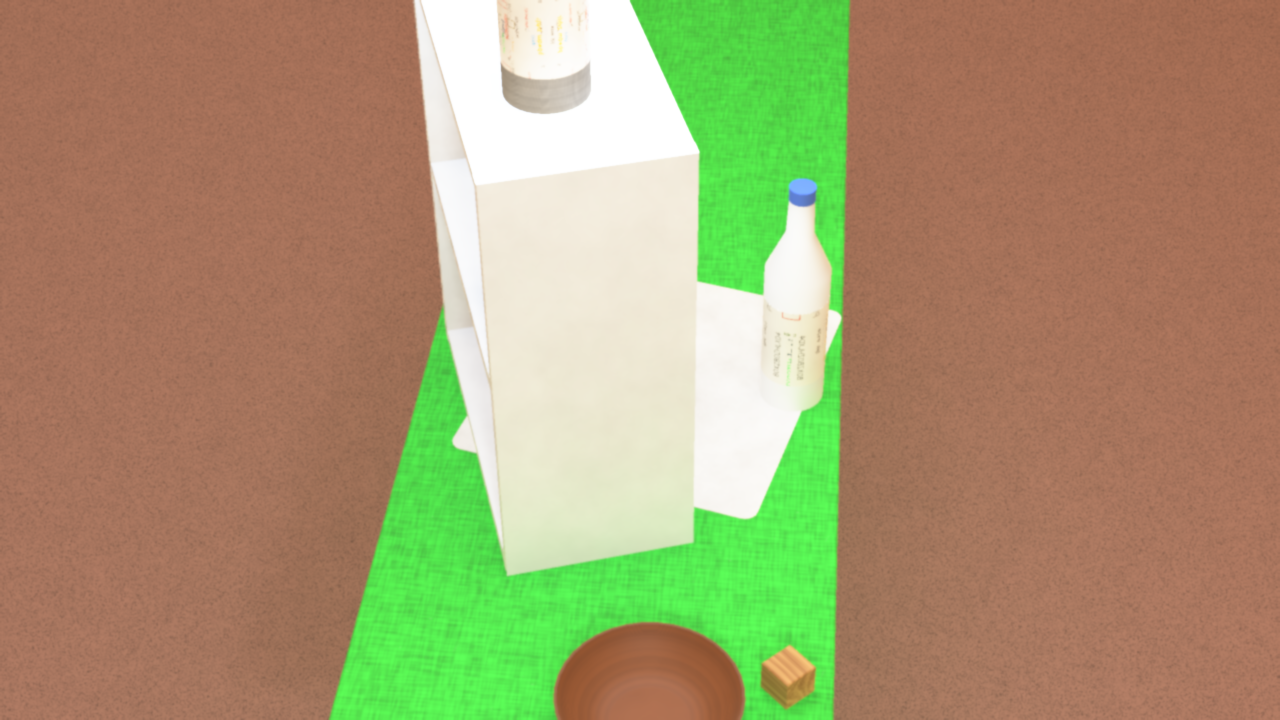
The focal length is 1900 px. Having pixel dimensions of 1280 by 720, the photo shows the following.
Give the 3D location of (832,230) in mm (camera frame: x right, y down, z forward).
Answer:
(257, -173, 2537)

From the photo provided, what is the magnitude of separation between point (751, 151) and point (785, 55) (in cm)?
26.1

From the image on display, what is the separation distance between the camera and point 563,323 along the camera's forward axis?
1858 mm

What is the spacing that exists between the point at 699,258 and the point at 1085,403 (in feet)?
3.554

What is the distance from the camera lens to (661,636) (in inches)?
77.27

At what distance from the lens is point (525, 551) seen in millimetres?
2051

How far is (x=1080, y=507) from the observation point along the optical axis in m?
3.107

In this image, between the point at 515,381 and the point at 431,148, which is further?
the point at 431,148

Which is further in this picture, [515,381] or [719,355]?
[719,355]

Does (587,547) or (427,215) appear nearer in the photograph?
(587,547)

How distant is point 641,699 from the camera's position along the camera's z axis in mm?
1935

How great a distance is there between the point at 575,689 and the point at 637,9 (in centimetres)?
137.4

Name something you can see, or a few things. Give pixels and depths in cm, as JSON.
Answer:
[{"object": "cube", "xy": [788, 677], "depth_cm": 191.0}]

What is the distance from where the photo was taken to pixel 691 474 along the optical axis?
80.11 inches

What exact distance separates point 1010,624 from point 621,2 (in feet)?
4.456

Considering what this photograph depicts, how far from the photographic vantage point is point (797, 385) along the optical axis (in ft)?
7.342

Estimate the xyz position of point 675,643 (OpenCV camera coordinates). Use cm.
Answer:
(3.7, 29.2, 196.0)

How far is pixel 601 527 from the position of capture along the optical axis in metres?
2.055
